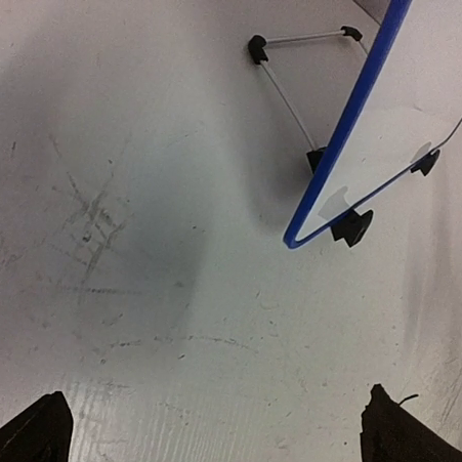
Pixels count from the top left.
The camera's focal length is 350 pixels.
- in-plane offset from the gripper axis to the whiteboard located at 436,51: 4.2 in right and 4.5 in up
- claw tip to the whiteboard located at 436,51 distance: 7.2 in
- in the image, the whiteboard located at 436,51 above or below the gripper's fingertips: above
